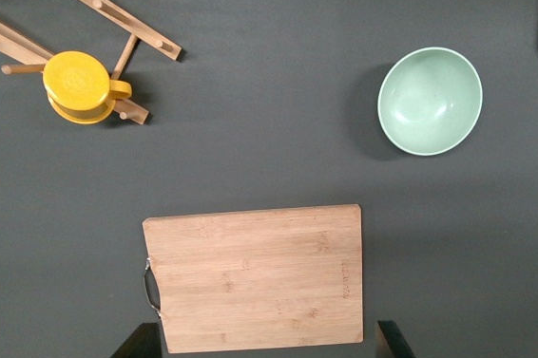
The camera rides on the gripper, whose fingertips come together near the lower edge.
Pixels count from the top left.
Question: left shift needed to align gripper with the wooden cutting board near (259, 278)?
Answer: yes

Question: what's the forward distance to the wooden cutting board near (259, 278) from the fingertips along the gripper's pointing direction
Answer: Something like 41.1cm.

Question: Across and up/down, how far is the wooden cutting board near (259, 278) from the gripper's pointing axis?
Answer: It's 4.4cm to the left and 8.8cm down.

